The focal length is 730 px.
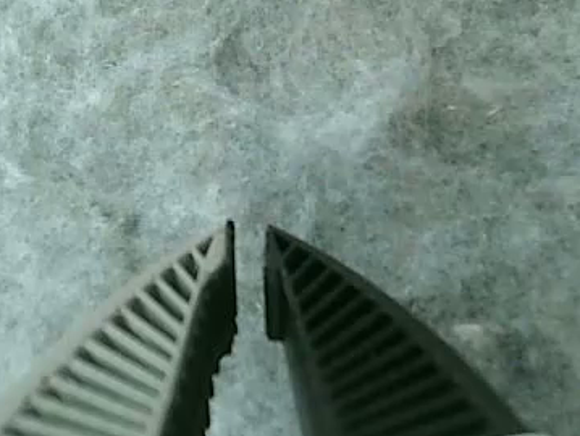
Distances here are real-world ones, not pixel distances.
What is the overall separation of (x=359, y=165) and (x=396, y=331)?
0.049m

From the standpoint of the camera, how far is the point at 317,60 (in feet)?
0.488

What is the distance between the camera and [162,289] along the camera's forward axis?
11.5cm

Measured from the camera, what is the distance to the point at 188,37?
0.154m

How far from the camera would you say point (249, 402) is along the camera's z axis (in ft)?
0.468

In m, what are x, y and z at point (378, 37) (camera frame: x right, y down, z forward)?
(0.018, -0.037, 0.147)

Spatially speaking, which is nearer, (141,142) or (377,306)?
(377,306)

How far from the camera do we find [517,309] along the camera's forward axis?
0.136 m

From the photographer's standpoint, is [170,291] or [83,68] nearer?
[170,291]

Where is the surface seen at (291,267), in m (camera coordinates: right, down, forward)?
(0.000, 0.008, 0.123)

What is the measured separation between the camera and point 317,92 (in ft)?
0.485

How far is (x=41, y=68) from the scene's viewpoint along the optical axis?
6.22 inches

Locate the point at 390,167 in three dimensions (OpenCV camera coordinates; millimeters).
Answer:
(20, -10, 144)

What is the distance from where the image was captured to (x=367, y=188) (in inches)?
5.66

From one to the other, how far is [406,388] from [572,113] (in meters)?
0.073

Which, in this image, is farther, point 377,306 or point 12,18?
point 12,18

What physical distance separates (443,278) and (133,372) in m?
0.065

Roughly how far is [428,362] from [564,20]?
82 mm

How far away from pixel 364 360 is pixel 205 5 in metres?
0.089

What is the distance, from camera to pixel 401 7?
0.147m
